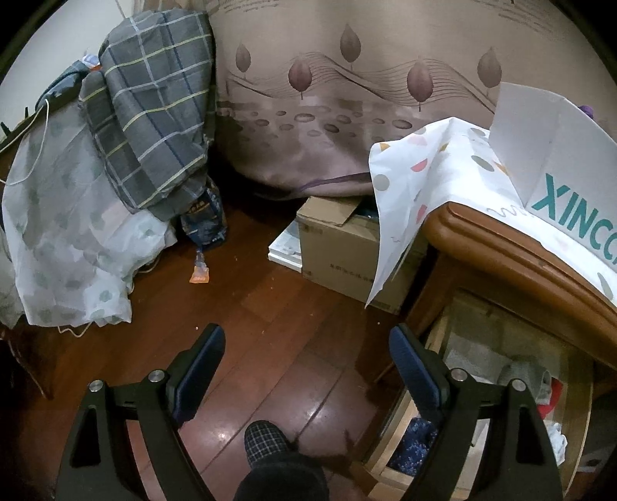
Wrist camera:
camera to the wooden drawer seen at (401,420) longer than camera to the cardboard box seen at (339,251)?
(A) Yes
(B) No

B

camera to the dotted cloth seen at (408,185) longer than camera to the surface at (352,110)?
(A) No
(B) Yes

A

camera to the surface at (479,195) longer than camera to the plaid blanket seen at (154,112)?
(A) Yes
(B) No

B

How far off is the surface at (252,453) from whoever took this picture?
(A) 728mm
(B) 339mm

B

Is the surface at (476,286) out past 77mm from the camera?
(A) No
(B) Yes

B

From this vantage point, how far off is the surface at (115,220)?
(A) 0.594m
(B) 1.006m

A

